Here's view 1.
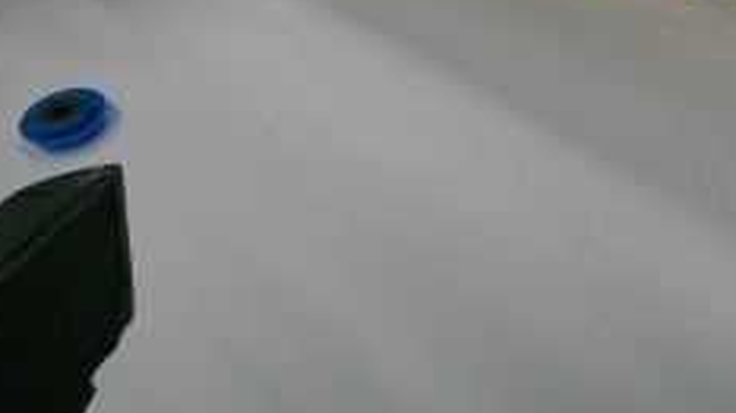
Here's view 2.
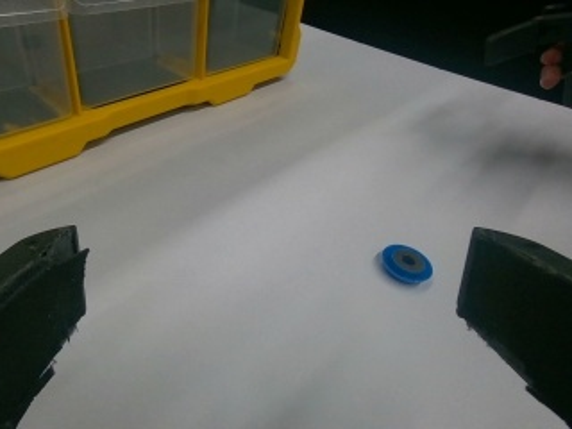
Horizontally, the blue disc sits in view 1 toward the left.
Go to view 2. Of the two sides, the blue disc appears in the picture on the right.
